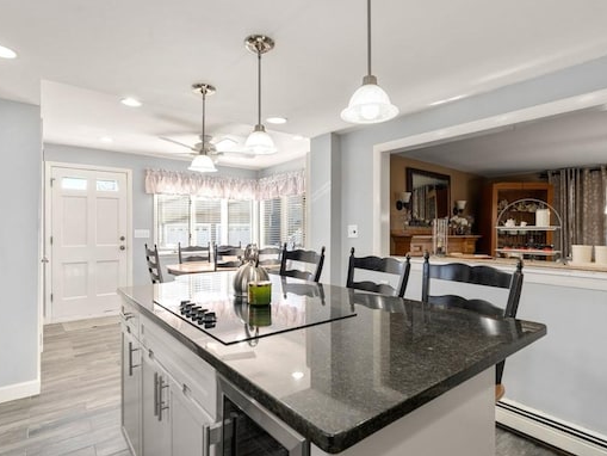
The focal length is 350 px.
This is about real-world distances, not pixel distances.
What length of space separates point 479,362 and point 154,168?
5.41 metres

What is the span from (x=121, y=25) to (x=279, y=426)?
1.90 meters

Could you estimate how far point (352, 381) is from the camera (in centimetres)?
79

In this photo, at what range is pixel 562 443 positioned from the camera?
2.06m

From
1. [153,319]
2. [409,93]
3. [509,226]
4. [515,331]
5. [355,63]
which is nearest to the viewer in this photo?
[515,331]

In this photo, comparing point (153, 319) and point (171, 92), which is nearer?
point (153, 319)

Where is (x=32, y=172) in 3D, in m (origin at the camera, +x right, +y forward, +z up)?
(-2.05, 2.70, 0.42)

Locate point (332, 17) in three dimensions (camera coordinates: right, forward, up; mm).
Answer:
(136, 1660, 991)

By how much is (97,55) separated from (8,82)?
2.77 ft

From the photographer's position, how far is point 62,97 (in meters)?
3.06

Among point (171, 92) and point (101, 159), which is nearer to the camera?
point (171, 92)

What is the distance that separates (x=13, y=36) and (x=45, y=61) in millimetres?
258

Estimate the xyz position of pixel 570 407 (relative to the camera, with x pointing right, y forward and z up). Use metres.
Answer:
(1.59, 2.11, -1.07)

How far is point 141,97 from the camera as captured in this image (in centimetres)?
269

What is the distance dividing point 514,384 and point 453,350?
1.83 m

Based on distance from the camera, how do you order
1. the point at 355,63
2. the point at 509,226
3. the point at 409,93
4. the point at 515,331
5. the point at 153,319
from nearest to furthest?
the point at 515,331 → the point at 153,319 → the point at 355,63 → the point at 409,93 → the point at 509,226

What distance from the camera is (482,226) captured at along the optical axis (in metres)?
6.51

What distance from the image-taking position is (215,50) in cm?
198

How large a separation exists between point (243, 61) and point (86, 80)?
3.62 feet

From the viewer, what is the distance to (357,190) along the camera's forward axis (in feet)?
11.5

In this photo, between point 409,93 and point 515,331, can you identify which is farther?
point 409,93

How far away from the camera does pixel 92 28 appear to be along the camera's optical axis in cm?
174

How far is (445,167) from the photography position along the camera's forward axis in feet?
18.3
